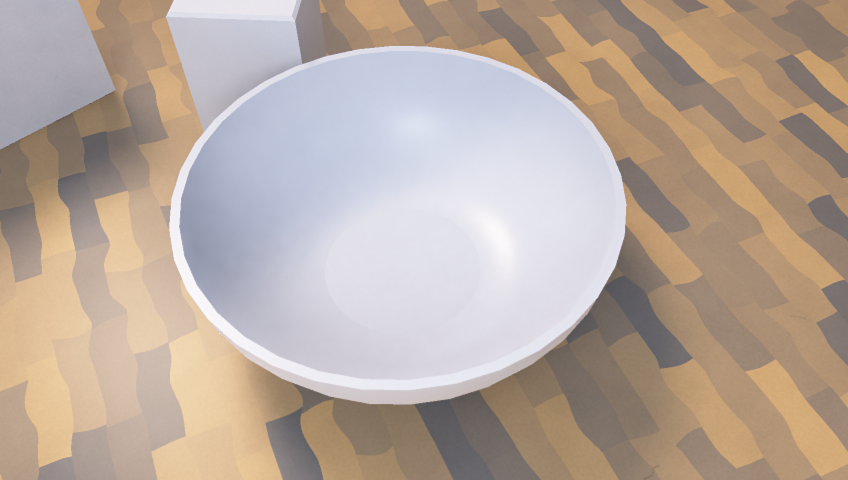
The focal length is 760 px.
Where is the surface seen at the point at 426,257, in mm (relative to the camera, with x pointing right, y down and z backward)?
(1, 6, -282)

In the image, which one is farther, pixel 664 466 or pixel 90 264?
pixel 90 264

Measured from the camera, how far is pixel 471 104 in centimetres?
29.5

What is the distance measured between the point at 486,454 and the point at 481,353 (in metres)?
0.032

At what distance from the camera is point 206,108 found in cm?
31.6

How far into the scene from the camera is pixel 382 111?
0.301 m

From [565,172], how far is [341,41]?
0.489 feet

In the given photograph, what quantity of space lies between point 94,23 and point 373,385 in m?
0.276

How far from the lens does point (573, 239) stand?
10.35 inches

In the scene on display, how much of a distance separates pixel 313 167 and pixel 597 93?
0.135 meters

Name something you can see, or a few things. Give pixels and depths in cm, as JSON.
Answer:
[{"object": "block", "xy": [241, 45], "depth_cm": 28.9}]

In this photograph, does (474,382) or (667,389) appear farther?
(667,389)

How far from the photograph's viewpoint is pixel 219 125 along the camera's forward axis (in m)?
0.264

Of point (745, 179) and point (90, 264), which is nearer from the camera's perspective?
point (90, 264)

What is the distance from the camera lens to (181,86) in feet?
1.146

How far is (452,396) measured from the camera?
212mm

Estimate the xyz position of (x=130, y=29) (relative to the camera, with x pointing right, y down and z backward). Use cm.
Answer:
(-14.5, -10.4, -37.7)

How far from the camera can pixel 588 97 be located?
0.341 m
